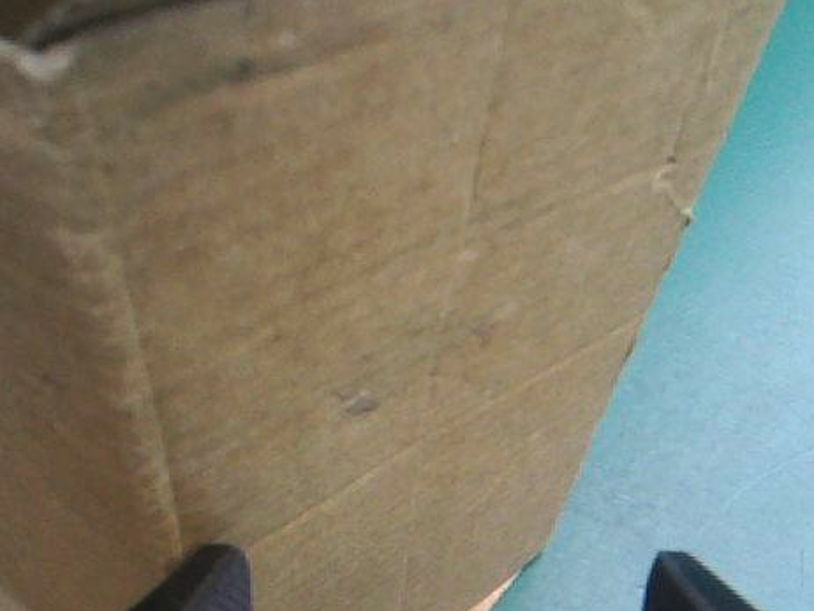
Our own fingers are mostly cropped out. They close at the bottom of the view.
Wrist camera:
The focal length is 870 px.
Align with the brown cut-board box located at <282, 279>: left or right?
Left.

